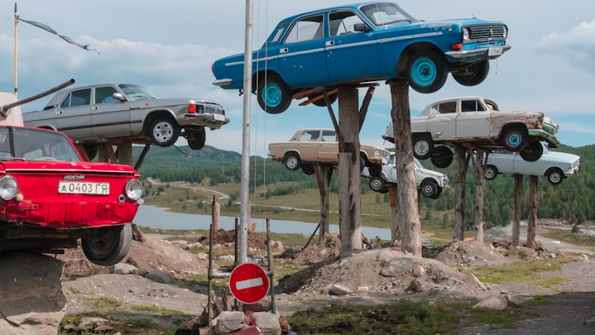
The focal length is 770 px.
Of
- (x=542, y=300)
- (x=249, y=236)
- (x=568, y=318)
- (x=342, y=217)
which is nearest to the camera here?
(x=568, y=318)

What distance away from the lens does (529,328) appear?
1032 centimetres

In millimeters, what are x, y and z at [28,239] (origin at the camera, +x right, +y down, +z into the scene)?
(-3468, 929, 9729)

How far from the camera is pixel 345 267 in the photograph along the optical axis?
1553cm

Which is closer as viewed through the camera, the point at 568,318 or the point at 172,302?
the point at 568,318

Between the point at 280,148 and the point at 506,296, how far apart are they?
55.3 ft

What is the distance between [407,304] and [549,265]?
35.9 feet

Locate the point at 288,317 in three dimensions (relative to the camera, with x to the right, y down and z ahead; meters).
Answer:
(-0.14, 2.27, 11.65)

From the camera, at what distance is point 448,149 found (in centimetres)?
2906

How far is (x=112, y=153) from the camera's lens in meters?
19.8

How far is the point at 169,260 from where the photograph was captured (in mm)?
19718

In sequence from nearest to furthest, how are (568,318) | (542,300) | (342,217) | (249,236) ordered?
(568,318)
(542,300)
(342,217)
(249,236)

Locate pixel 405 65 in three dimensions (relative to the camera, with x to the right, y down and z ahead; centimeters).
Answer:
(214, -202, 1529)

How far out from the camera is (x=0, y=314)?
357 inches

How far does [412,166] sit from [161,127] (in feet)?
19.9

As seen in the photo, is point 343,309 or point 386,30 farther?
point 386,30

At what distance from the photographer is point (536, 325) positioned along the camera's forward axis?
10.6m

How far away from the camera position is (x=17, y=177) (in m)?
8.37

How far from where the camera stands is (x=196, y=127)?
18770mm

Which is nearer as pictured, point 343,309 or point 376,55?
point 343,309

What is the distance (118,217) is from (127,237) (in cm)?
74

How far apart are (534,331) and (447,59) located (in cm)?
634

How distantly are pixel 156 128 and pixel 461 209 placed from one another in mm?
12661
